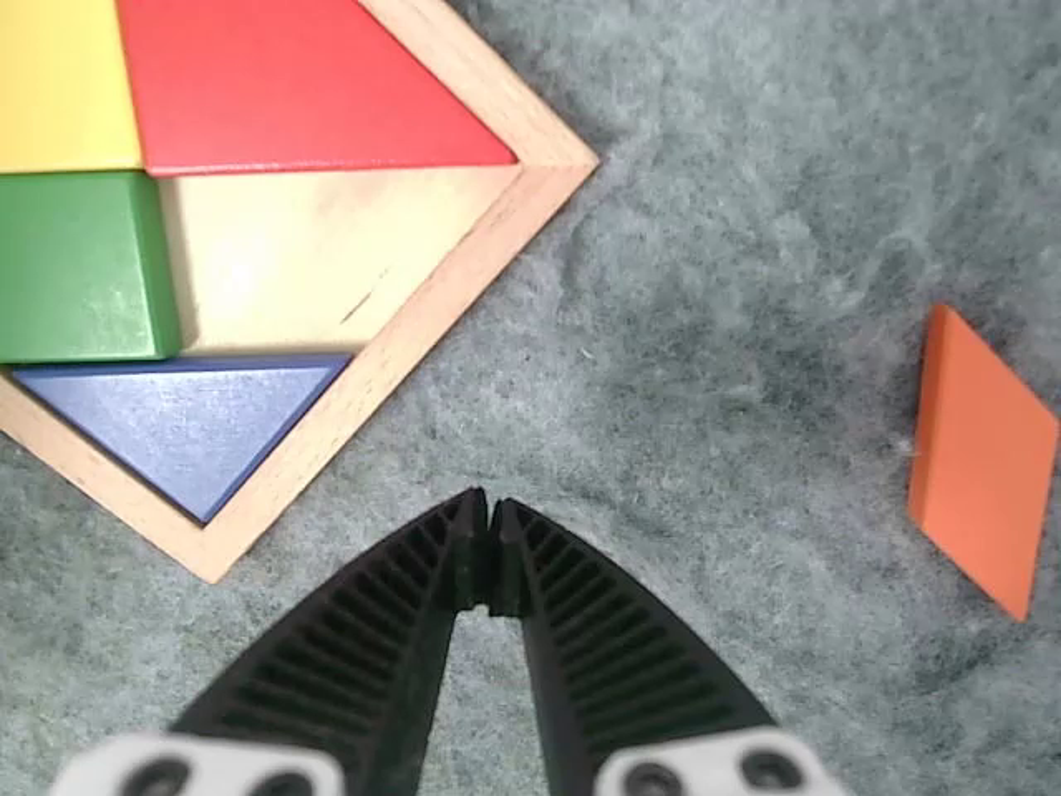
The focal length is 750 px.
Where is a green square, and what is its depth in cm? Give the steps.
Pixel: (87, 286)
Opposite edges: (84, 172), (90, 361)
Size in pixels = sqrt((90 - 84)^2 + (361 - 172)^2) = 189 px
Actual size ≈ 3.5 cm
Depth = focal length * actual size / size in pixels = 750 * 3.5 / 189 = 13.9 cm
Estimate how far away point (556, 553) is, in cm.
11.6
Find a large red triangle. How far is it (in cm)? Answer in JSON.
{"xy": [244, 83], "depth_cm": 13.4}
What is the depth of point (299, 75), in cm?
13.3
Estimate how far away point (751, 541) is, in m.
0.168
